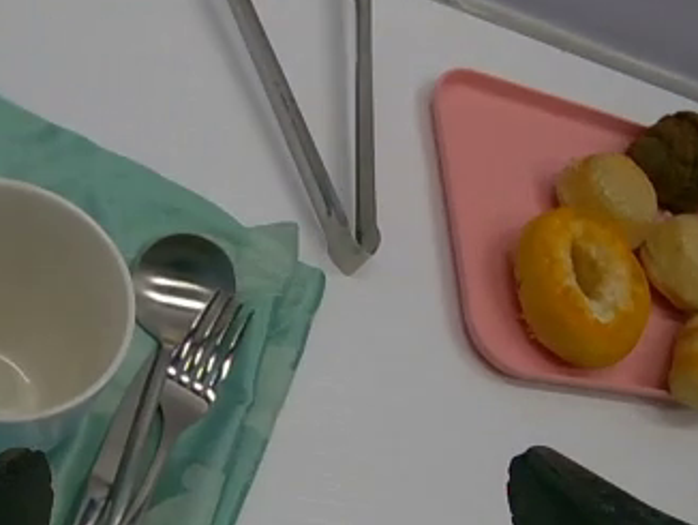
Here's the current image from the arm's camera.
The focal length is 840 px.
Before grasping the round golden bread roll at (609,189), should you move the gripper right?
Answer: Yep.
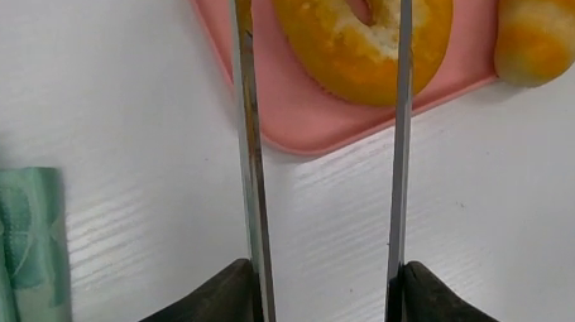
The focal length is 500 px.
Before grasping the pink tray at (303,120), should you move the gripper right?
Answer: Nope.
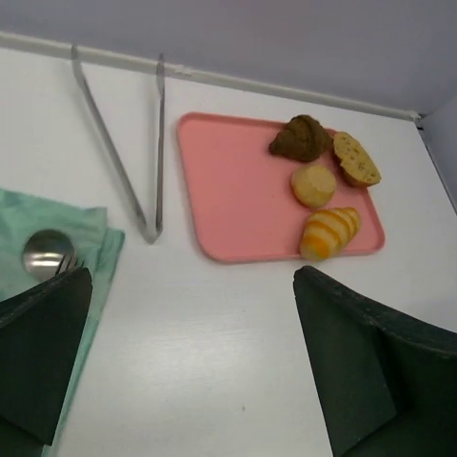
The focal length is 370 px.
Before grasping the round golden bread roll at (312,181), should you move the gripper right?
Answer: Yep.
